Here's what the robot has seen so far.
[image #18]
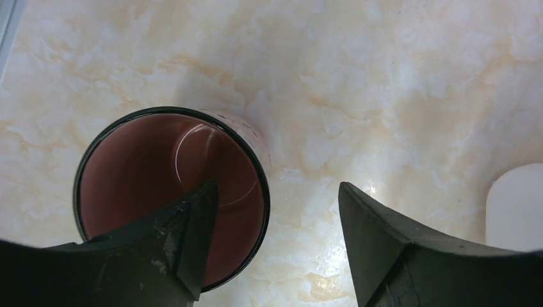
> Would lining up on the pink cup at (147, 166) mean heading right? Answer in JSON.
{"estimate": false}
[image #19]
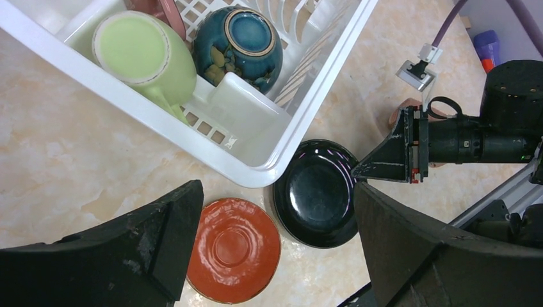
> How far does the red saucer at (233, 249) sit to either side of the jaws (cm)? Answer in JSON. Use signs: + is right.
{"right_cm": -5.1}
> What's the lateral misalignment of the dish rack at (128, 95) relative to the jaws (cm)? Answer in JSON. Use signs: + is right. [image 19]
{"right_cm": -10.5}
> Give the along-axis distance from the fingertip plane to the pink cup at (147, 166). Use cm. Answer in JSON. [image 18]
{"estimate_cm": 2.7}
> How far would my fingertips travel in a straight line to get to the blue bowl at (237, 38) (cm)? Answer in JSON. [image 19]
{"estimate_cm": 22.6}
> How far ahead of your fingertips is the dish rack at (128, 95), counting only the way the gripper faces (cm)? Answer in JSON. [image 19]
{"estimate_cm": 7.5}
